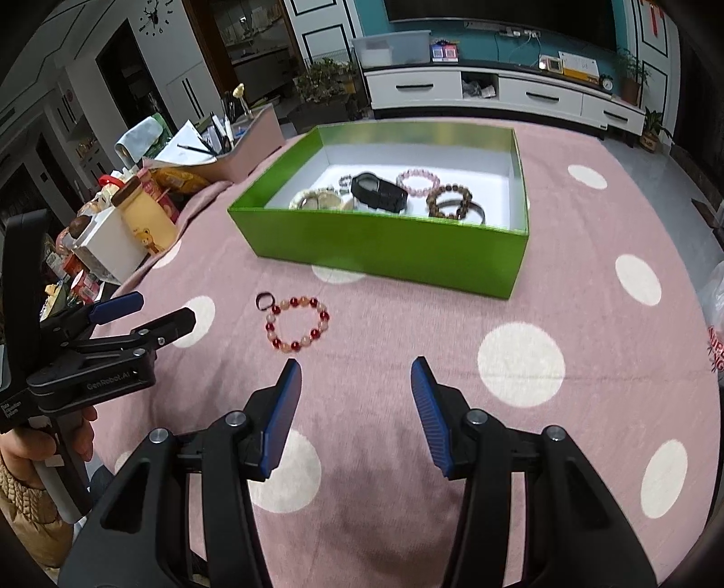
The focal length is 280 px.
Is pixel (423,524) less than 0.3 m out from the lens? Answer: yep
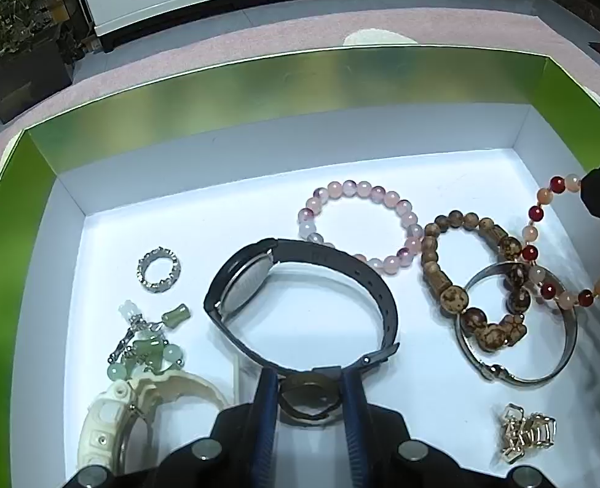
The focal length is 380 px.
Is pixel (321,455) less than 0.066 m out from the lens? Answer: nope
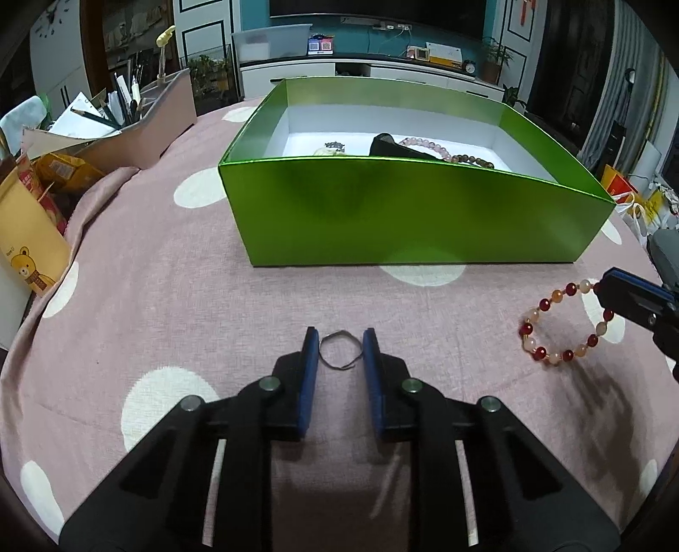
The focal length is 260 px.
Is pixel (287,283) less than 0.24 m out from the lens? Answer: yep
